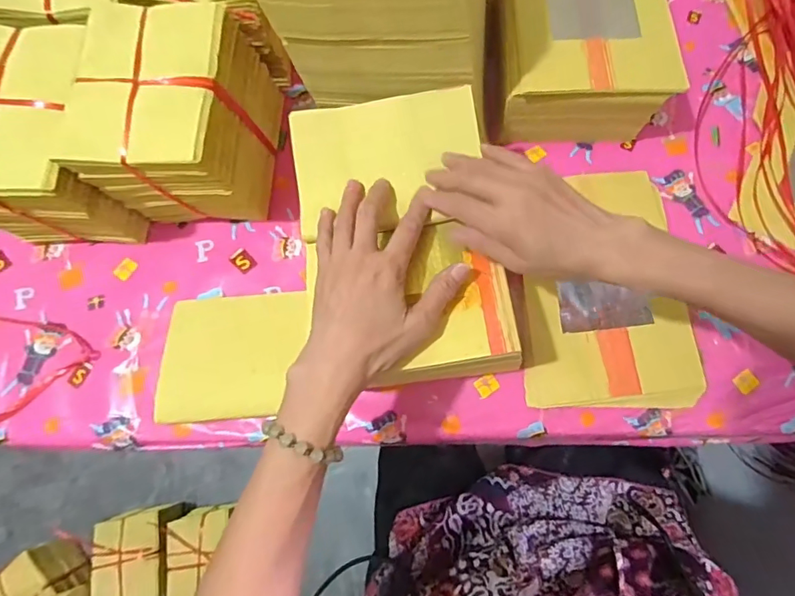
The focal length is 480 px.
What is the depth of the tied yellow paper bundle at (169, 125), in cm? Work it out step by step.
Edges: (64, 113), (283, 112)
Actual size ≈ 21.6 cm
Apparent size = √((283 - 64)² + (113 - 112)²) = 219 px
Depth = focal length · actual size / apparent size = 480 · 21.6 / 219 = 47.3 cm
